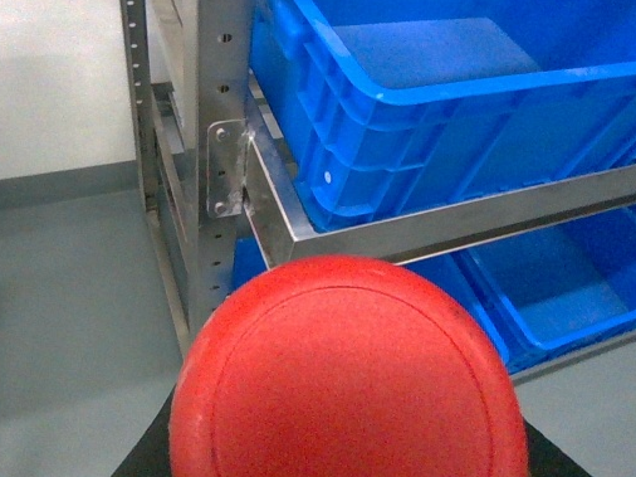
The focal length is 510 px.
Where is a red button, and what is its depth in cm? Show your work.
Location: (346, 383)
Edge pixels: (181, 371), (507, 371)
Size in pixels = 507 - 181 = 326 px
True size ≈ 4.3 cm
Distance from the camera = focal length * true size / size in pixels = 510 * 4.3 / 326 = 6.7 cm
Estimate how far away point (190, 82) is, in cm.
46.9
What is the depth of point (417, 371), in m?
0.065
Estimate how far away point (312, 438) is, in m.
0.063
